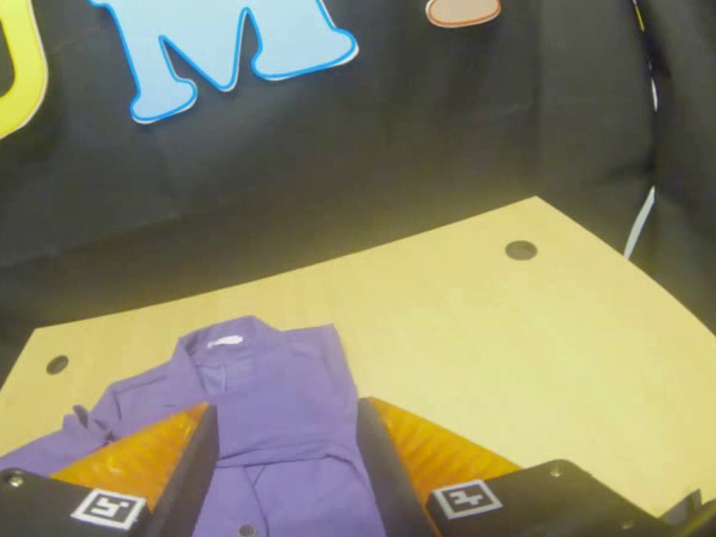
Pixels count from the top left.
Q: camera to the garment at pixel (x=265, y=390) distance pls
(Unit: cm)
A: Maybe 45.9 centimetres.
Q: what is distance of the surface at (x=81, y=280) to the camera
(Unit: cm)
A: I'd say 60.7 centimetres.
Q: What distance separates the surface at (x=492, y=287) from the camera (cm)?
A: Close to 55.3 centimetres.
